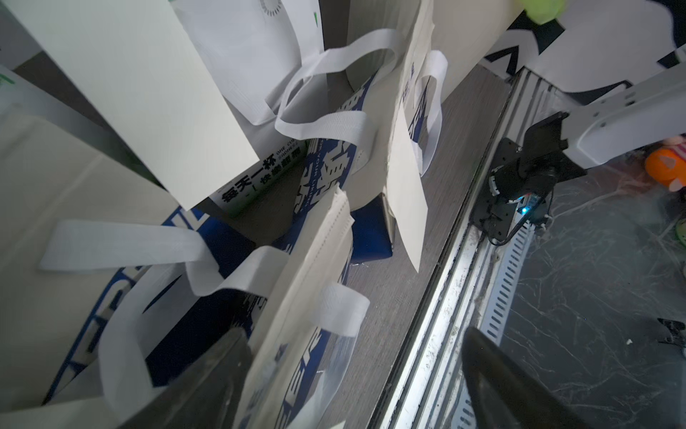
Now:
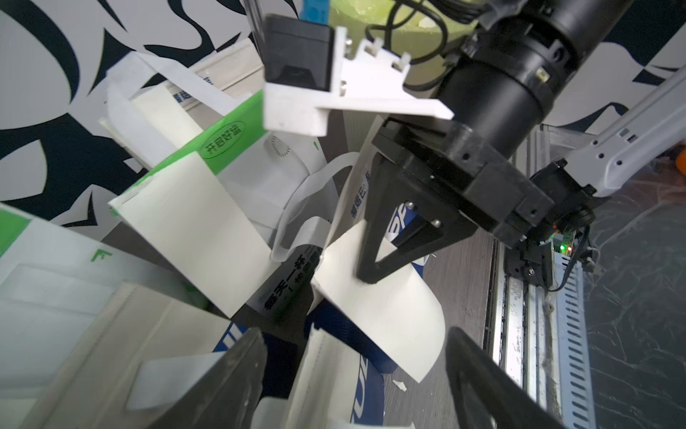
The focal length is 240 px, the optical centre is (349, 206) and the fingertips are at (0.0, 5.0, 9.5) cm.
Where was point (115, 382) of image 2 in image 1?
[18, 235]
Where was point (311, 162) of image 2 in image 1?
[306, 41]
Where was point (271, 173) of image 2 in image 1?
[253, 34]
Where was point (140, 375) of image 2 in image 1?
[56, 234]
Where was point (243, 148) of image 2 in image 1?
out of view
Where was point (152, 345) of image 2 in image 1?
[70, 202]
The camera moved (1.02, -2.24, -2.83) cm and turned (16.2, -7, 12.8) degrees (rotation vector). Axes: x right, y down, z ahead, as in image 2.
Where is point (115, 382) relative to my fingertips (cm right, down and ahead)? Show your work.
Match in image 1: (18, 235)
Lens distortion: small
With the camera's turn undone = (18, 235) rotated by (-16.2, 7, -12.8) degrees = (81, 368)
Disparity in x = 81 - 115 = -34 px
Pixels from centre = 81 - 349 = -268 px
Depth = (focal length * move right - pixels from centre * move ahead) / disparity = (240 * 1.02 - (-268) * (-2.83)) / (-34) = (244.8 - 758.44) / (-34) = -513.64 / (-34) = 15.1 cm
Right of the camera ~ -14.8 cm
Down from the camera ~ 10.4 cm
Offset = (right, down, depth) - fingertips = (-14.8, 10.4, 15.1) - (0.0, 5.0, 9.5) = (-14.8, 5.4, 5.6) cm
If I closed now, would that point be between the fingertips? no
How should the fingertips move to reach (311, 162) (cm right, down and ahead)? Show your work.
Match in image 1: (306, 41)
Lens distortion: small, but non-square pixels can throw off triangulation
Estimated depth ~ 29.8 cm
Right of the camera ~ -4.8 cm
Down from the camera ~ -5.2 cm
Offset = (right, down, depth) - fingertips = (-4.8, -5.2, 29.8) - (0.0, 5.0, 9.5) = (-4.8, -10.2, 20.3) cm
If I closed now, would that point be between the fingertips? no
